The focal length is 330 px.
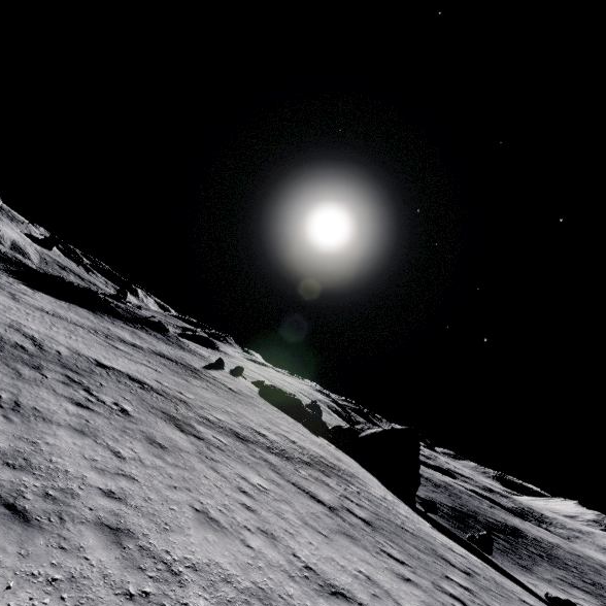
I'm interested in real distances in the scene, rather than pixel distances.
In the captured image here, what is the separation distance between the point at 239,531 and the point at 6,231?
6679 centimetres

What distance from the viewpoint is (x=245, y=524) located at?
28.5 ft

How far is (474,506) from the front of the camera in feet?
212

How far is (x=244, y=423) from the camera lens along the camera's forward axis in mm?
20859

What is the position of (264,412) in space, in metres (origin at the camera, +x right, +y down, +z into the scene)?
(-3.31, 9.48, 28.10)

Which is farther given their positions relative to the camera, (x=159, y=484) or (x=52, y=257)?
(x=52, y=257)

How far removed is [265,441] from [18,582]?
15241mm

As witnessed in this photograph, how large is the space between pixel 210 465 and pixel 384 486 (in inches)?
827

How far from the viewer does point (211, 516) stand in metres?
8.20

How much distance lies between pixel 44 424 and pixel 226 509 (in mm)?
5282

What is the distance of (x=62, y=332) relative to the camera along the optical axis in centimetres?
2074

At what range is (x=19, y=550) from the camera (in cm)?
471

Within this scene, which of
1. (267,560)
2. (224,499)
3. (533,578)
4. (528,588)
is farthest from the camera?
(533,578)

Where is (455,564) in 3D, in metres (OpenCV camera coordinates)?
(6.47, 11.16, 13.90)

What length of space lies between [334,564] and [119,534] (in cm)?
589

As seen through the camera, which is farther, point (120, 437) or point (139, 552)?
point (120, 437)

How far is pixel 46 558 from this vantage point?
4.82m

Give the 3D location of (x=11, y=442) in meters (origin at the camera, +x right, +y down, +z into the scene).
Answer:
(-6.31, 3.05, 7.11)

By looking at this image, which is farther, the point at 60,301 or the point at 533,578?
the point at 533,578

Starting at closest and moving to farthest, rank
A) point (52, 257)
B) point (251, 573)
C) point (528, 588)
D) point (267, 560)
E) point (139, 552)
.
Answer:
point (139, 552) → point (251, 573) → point (267, 560) → point (528, 588) → point (52, 257)

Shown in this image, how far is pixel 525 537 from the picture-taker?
5799cm

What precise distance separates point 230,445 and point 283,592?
8656mm

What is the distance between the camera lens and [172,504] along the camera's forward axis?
25.8 ft
